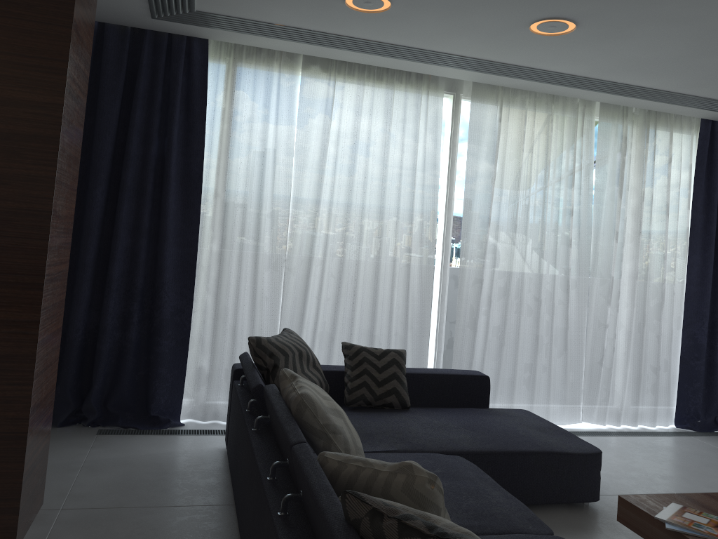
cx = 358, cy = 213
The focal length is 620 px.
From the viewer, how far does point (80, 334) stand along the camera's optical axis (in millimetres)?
3869

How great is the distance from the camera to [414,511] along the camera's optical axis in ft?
5.03

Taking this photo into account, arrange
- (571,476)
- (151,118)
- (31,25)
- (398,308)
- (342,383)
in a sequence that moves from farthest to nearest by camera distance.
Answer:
1. (398,308)
2. (151,118)
3. (342,383)
4. (571,476)
5. (31,25)

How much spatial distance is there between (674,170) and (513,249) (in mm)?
1654

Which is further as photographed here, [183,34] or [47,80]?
[183,34]

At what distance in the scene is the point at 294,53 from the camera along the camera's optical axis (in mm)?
4391

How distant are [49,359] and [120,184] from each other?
5.28 feet

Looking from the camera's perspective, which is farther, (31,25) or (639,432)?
(639,432)

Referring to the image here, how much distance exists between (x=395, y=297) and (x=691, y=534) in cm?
260

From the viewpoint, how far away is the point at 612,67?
4.05 metres

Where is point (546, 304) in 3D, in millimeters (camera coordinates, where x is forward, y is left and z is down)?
(4802, -1454, 703)

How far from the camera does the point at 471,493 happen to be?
96.2 inches

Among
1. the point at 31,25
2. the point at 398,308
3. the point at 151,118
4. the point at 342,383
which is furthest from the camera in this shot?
the point at 398,308

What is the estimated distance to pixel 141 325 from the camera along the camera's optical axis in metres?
4.04

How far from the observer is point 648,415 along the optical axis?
196 inches

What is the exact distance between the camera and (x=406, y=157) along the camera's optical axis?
15.1ft

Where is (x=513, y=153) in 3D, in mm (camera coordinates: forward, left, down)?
(4758, -1188, -467)

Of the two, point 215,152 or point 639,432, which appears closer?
point 215,152

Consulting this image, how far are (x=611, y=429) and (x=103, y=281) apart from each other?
3924 mm

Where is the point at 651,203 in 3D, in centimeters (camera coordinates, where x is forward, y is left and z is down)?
(504, -238, -9)

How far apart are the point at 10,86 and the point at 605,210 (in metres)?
4.25

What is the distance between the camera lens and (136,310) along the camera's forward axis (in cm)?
398

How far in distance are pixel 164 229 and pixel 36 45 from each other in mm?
1793
